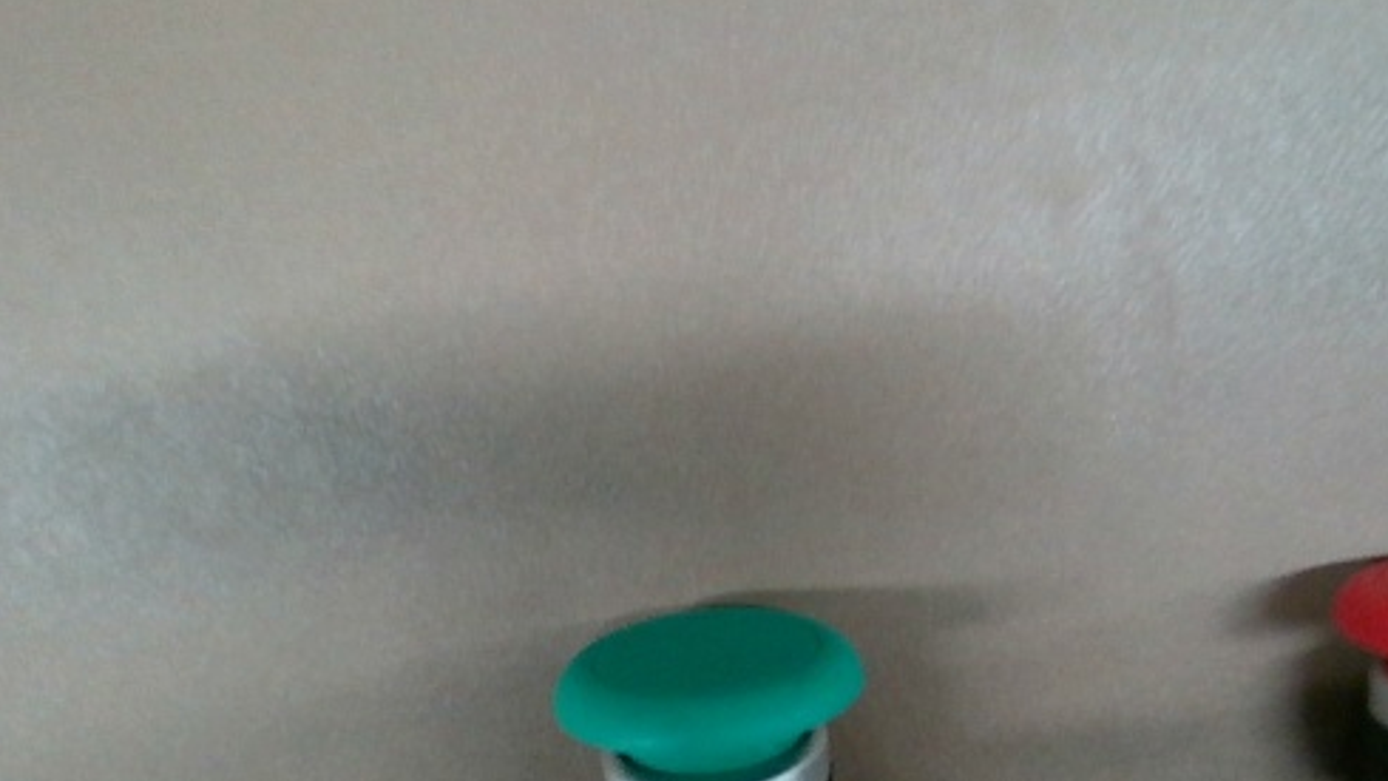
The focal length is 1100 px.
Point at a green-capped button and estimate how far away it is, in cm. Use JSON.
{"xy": [705, 697], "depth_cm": 13.3}
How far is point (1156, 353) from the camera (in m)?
0.152
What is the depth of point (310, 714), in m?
0.169
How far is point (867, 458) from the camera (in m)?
0.156
